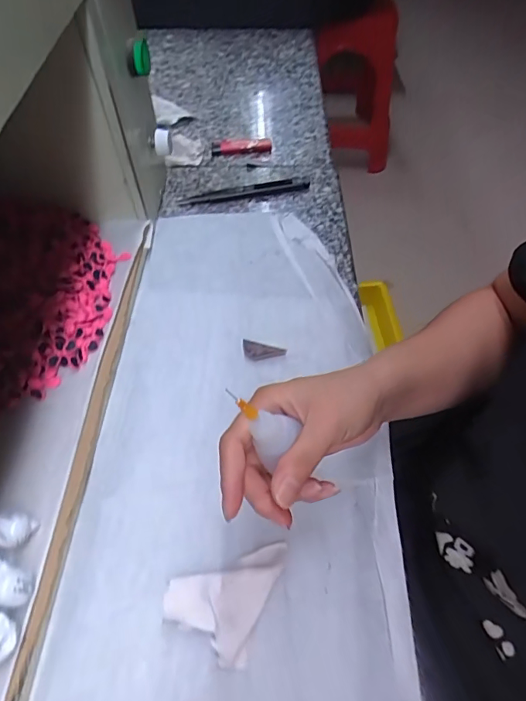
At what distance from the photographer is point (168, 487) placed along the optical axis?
0.340m

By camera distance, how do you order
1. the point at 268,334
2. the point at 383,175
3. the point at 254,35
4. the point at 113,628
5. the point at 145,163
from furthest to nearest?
the point at 383,175 > the point at 254,35 > the point at 145,163 > the point at 268,334 > the point at 113,628

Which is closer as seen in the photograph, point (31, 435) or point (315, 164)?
point (31, 435)

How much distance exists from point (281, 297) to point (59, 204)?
24.2 cm

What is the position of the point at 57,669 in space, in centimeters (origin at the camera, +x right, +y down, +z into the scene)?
(-12.3, 19.1, 27.3)

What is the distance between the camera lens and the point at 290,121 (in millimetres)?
698

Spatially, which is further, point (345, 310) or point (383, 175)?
point (383, 175)

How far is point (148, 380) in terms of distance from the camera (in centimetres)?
39.1

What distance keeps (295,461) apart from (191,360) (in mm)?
182

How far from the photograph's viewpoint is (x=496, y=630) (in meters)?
0.306

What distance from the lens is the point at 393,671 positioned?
0.278m

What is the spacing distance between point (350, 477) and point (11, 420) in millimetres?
266

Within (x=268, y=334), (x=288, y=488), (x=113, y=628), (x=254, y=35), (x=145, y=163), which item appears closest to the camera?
(x=288, y=488)

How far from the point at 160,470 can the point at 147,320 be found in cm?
14.5

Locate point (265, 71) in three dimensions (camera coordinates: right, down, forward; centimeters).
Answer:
(0.5, -49.9, 81.5)

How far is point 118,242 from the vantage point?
0.490 metres

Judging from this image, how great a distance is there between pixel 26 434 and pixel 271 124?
1.816 feet

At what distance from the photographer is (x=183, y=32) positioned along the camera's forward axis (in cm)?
99.7

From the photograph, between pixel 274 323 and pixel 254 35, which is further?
pixel 254 35

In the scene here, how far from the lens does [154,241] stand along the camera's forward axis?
19.27 inches

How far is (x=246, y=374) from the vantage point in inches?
15.68

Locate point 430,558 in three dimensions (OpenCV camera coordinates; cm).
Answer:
(12.6, 15.7, 34.4)

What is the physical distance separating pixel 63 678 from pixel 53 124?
1.276ft
